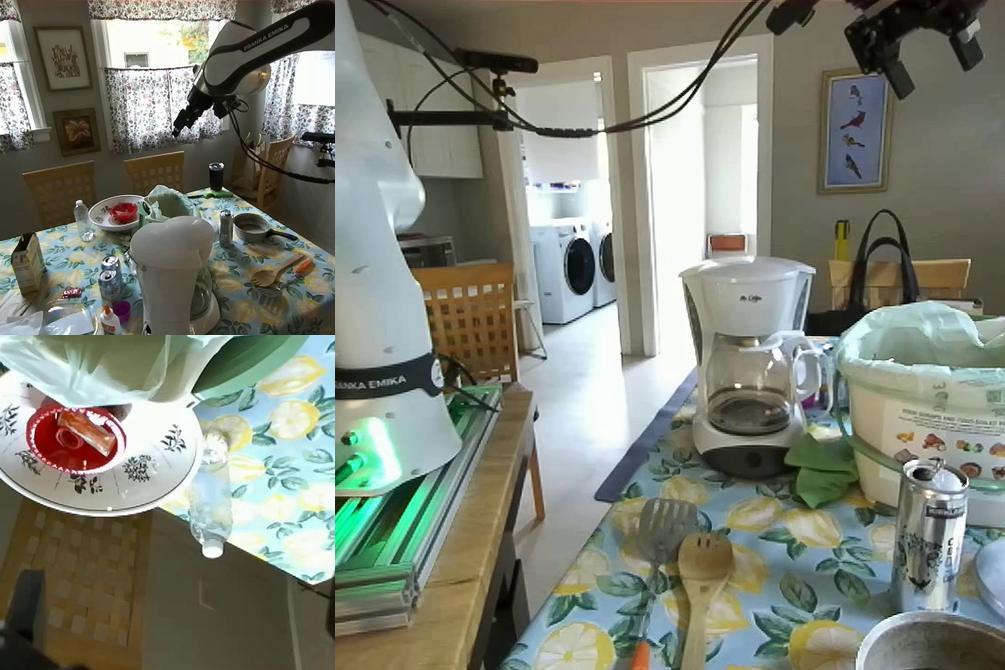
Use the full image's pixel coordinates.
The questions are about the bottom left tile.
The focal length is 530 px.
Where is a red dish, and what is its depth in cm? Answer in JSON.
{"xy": [63, 450], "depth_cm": 84.1}
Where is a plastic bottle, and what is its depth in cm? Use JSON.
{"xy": [211, 497], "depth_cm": 82.6}
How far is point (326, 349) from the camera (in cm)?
68.5
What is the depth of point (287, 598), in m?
2.516
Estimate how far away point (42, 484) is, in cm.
87.5
